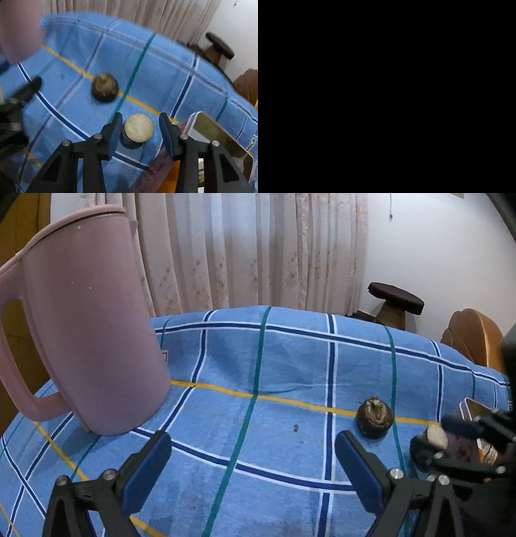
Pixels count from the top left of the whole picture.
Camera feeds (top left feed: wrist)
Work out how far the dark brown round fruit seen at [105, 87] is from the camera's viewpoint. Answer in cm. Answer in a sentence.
Measured from the camera, the dark brown round fruit seen at [105, 87] is 13.7 cm away.
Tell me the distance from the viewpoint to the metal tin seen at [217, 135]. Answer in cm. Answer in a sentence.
In camera coordinates, the metal tin seen at [217, 135] has a depth of 12.5 cm.
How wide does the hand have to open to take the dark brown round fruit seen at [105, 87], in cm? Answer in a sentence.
The dark brown round fruit seen at [105, 87] has a width of 3.8 cm.
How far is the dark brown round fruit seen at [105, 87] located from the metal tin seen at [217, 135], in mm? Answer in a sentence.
The distance separating the dark brown round fruit seen at [105, 87] and the metal tin seen at [217, 135] is roughly 179 mm.
